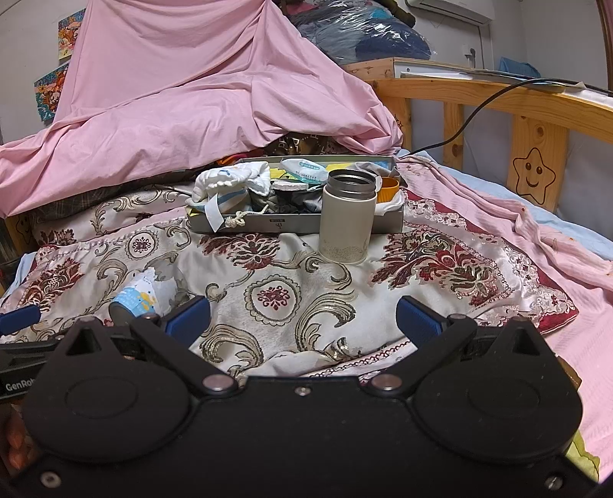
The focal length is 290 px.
Depth estimate for point (171, 455), please. Reply in plain English.
Maybe 3.5 centimeters.
what's the real distance point (443, 377) to point (378, 136)
Reply in plain English.
Somewhere around 68.1 centimeters.
Determine whether point (378, 136) is positioned farther from the camera than point (163, 442). Reply YES or NO.
YES
